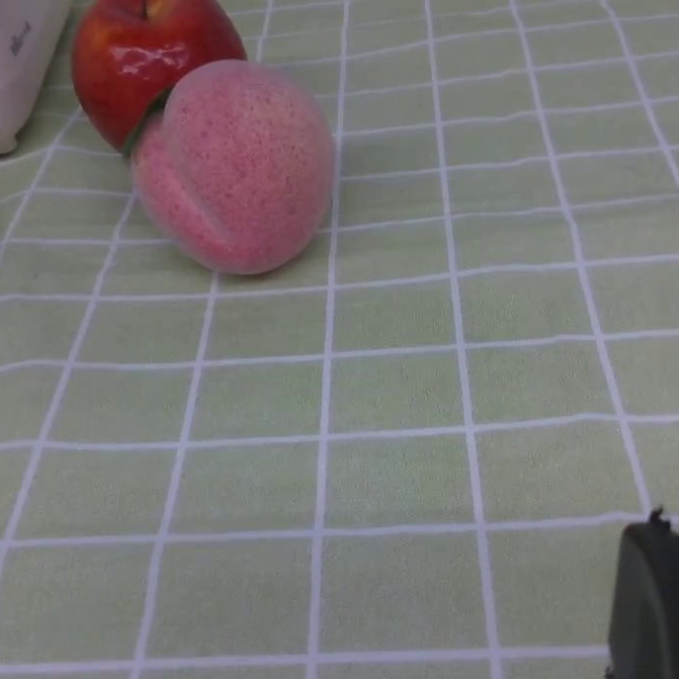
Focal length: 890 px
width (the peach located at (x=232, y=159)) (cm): 7
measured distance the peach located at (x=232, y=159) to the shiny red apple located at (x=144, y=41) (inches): 4
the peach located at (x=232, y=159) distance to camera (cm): 33
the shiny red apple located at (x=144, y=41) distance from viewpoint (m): 0.39
